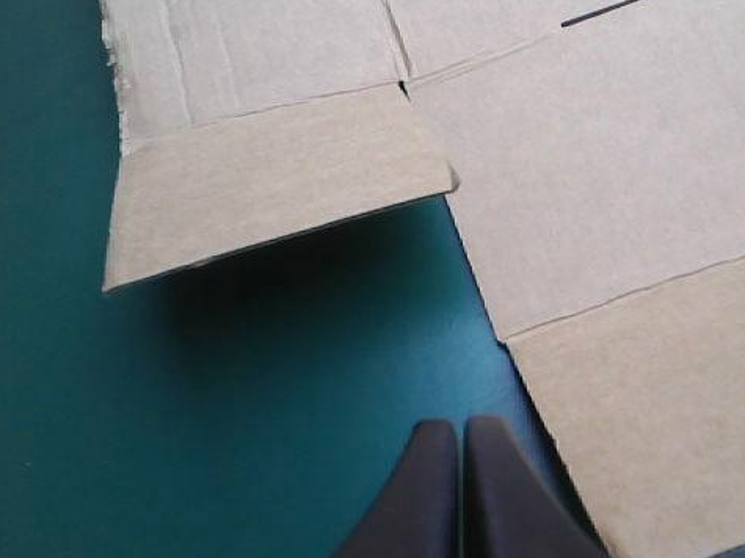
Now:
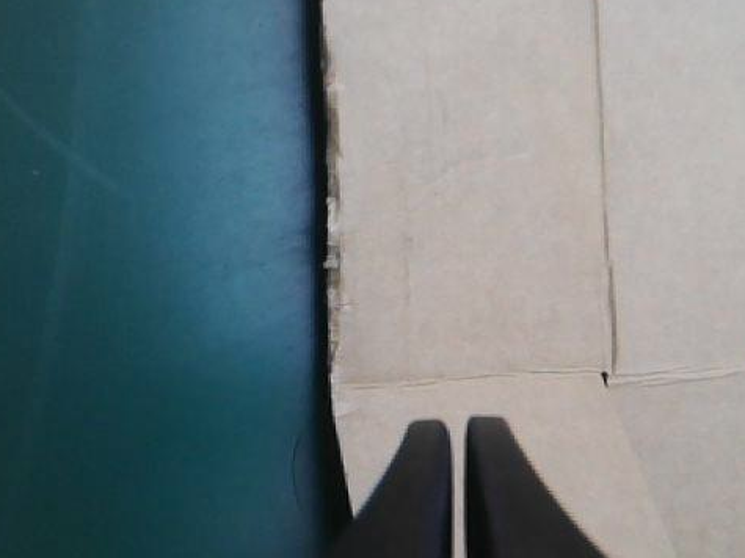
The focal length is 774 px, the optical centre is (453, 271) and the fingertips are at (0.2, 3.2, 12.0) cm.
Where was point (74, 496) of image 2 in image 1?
out of view
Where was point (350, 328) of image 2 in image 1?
[132, 99]
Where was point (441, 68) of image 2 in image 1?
out of view
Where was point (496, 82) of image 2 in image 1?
out of view
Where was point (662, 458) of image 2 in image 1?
[484, 130]
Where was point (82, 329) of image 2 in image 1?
out of view
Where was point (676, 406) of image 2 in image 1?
[487, 84]
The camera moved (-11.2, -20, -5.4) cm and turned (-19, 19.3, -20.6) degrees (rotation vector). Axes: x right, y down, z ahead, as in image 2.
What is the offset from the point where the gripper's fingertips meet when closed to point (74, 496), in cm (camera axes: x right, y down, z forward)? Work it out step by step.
Match in image 1: out of view, so can't triangulate
Depth by eye ≈ 21.2 cm
Right of the camera ≈ -10.2 cm
Down from the camera ≈ 6.1 cm
Offset = (right, down, depth) - fingertips = (-10.2, 6.1, 21.2) - (0.2, 3.2, 12.0) = (-10.4, 2.9, 9.2) cm
Between the fingers? no
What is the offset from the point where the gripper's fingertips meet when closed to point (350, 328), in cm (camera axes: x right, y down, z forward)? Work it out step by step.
Match in image 1: (132, 99)
Lens distortion: small
With the camera's turn undone = (132, 99) rotated by (19, -19.3, 20.6) degrees = (-160, -510)
Disparity in y = -510 - 328 = -838 px
Pixels from centre = -510 - 271 = -781 px
Depth = (focal length · move down - pixels from centre · move ahead) / disparity = (774 · (-20) - (-781) · (-5.4)) / (-838) = (-15480 - 4217.4) / (-838) = -19697.4 / (-838) = 23.5 cm
Right of the camera = (x - centre x) · depth / focal length = (350 - 453) · 23.5 / 774 = -3.1 cm
Down from the camera = (y - centre y) · depth / focal length = (328 - 271) · 23.5 / 774 = 1.7 cm
Offset = (right, down, depth) - fingertips = (-3.1, 1.7, 23.5) - (0.2, 3.2, 12.0) = (-3.3, -1.5, 11.5) cm
Between the fingers? no
